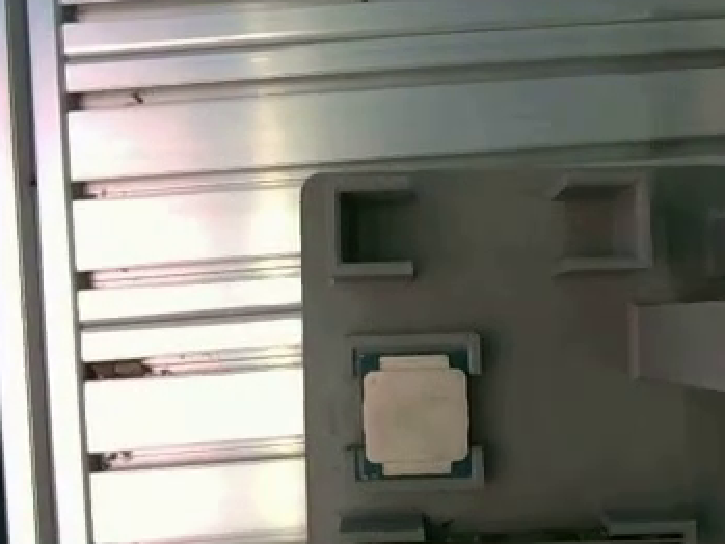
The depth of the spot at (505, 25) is 37 centimeters.
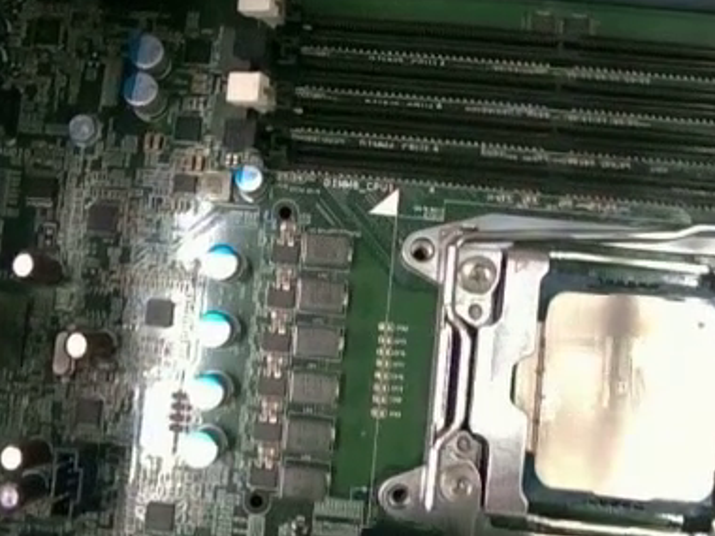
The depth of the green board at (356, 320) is 17 centimeters.
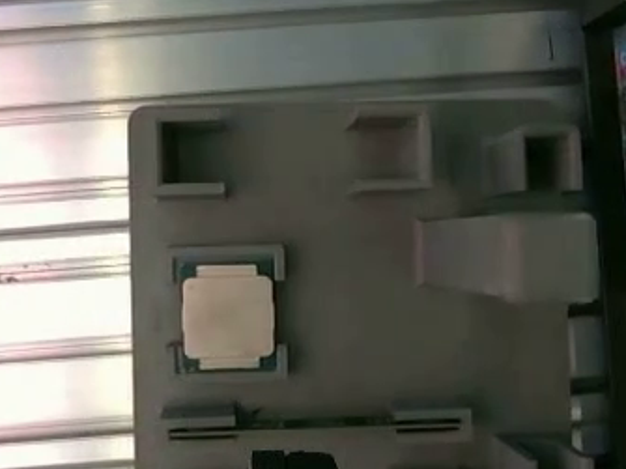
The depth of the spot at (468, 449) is 38 centimeters.
